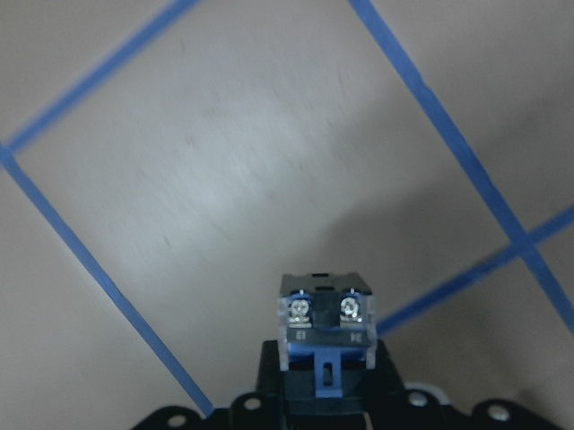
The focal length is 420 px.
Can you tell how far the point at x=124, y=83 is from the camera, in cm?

~25.8 centimeters

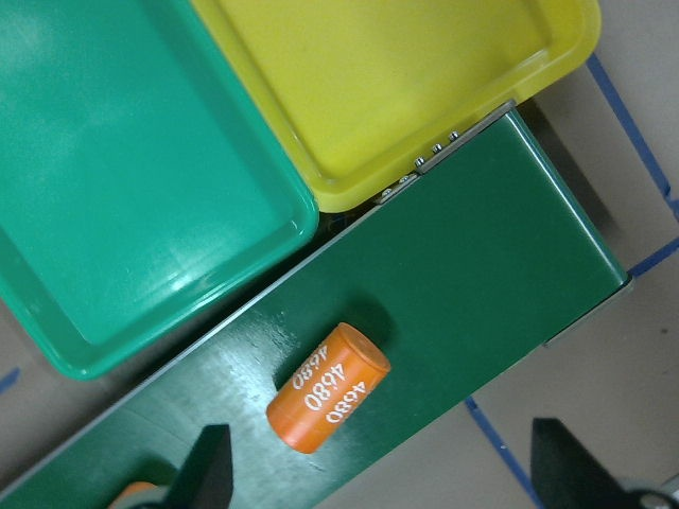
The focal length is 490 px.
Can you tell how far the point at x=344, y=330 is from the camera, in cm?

~34.3 centimeters

